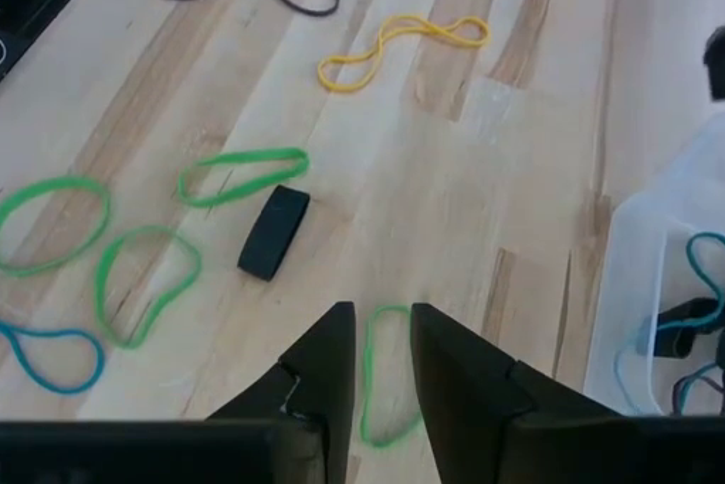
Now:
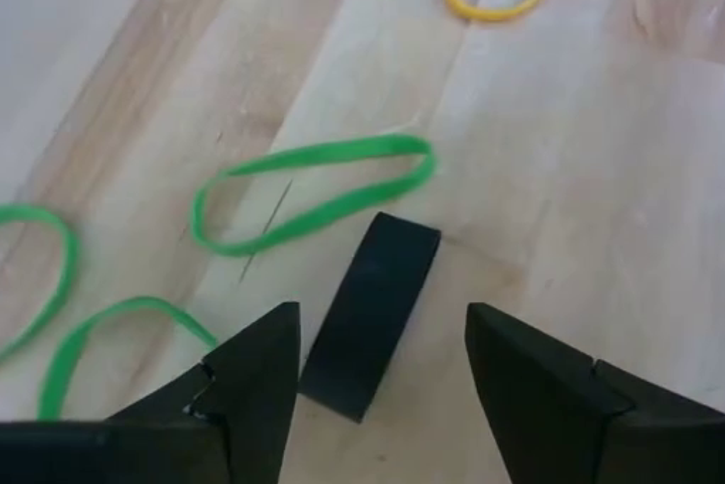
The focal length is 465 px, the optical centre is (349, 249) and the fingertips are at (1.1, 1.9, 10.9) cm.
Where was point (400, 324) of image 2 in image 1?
[290, 237]
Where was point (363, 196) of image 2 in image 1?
[271, 178]
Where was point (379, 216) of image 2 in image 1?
[278, 186]
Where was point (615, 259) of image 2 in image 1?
[396, 211]
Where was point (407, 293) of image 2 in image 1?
[292, 220]
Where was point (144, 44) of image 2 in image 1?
[142, 89]
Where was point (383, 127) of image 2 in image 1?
[282, 143]
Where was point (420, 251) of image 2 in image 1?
[299, 202]
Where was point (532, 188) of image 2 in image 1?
[358, 176]
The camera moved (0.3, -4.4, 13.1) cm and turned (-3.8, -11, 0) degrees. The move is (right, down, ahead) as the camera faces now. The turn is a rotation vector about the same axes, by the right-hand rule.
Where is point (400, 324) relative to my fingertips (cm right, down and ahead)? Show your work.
Match in image 1: (290, 237)
Lens distortion: small
Corrected for the turn = (290, 237) rotated by (3.8, 11, 0) degrees = (380, 206)
Shift in y = 206 - 324 = -118 px
Pixels from centre = 206 - 249 = -43 px
Depth = (focal length × move down - pixels from centre × move ahead) / shift = (465 × (-4.4) - (-43) × 13.1) / (-118) = (-2046 - (-563.3)) / (-118) = -1482.7 / (-118) = 12.6 cm
Right of the camera = (x - centre x) × depth / focal length = (400 - 349) × 12.6 / 465 = 1.4 cm
Down from the camera = (y - centre y) × depth / focal length = (324 - 249) × 12.6 / 465 = 2.0 cm
From the fingertips = (right, down, depth) - fingertips = (1.4, 2.0, 12.6) - (1.1, 1.9, 10.9) = (0.3, 0.1, 1.7) cm
Between the fingers? no
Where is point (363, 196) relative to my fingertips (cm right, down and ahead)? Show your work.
Match in image 1: (271, 178)
Lens distortion: small
Corrected for the turn = (271, 178) rotated by (3.8, 11, 0) degrees = (361, 147)
Shift in y = 147 - 196 = -49 px
Pixels from centre = 147 - 249 = -102 px
Depth = (focal length × move down - pixels from centre × move ahead) / shift = (465 × (-4.4) - (-102) × 13.1) / (-49) = (-2046 - (-1336.2)) / (-49) = -709.8 / (-49) = 14.5 cm
Right of the camera = (x - centre x) × depth / focal length = (363 - 349) × 14.5 / 465 = 0.4 cm
Down from the camera = (y - centre y) × depth / focal length = (196 - 249) × 14.5 / 465 = -1.7 cm
From the fingertips = (right, down, depth) - fingertips = (0.4, -1.7, 14.5) - (1.1, 1.9, 10.9) = (-0.7, -3.6, 3.6) cm
Between the fingers? no
